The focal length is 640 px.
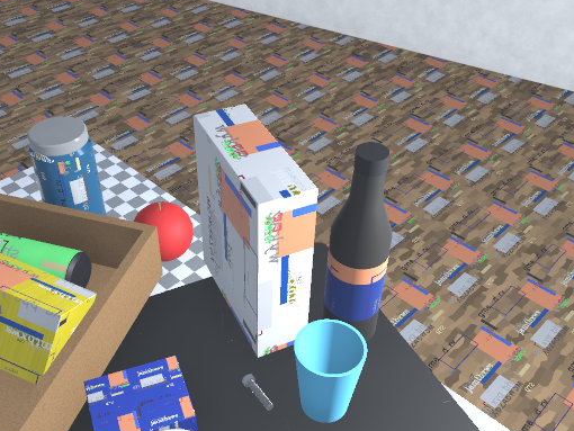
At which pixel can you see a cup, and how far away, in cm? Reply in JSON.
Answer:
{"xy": [330, 357], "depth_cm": 62.9}

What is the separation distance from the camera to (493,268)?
197.4cm

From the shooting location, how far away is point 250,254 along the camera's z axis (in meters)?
0.602

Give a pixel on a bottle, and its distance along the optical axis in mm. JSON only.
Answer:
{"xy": [359, 245], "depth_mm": 603}

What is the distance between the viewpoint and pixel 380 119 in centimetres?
263.3

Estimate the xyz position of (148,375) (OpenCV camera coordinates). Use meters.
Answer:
(-0.135, 0.156, 0.619)

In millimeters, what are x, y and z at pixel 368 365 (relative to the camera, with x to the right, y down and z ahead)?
(85, 157, 673)

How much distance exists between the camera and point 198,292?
74.6 cm

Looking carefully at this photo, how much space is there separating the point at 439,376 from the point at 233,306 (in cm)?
109.2

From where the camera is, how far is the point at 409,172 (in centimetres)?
235.1

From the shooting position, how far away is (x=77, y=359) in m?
0.592

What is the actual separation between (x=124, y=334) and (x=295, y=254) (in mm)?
223

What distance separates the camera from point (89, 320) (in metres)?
0.610

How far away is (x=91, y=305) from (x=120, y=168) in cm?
35.3

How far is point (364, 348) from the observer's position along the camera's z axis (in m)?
0.582
